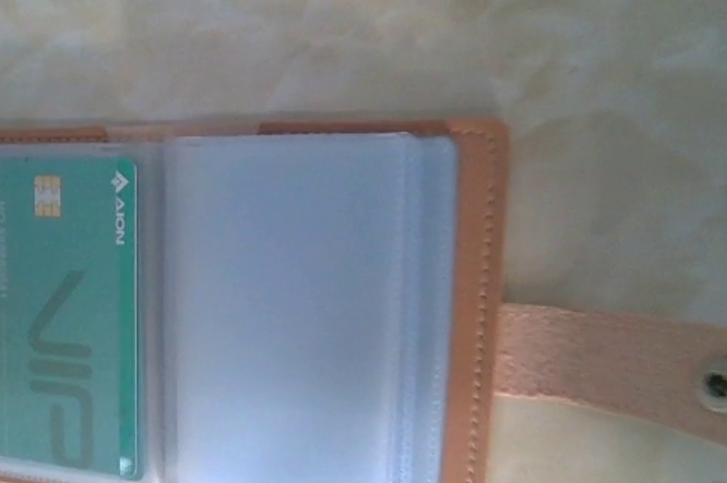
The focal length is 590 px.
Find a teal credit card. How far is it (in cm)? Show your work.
Position in the image: (47, 221)
Edge pixels: (45, 151), (52, 476)
Size in pixels = √((52 − 45)² + (476 − 151)²) = 325 px
Actual size ≈ 9.1 cm
Distance = focal length × actual size / size in pixels = 590 × 9.1 / 325 = 16.5 cm
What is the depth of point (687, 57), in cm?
12.0
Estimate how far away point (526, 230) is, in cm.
13.3
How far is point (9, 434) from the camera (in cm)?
17.0
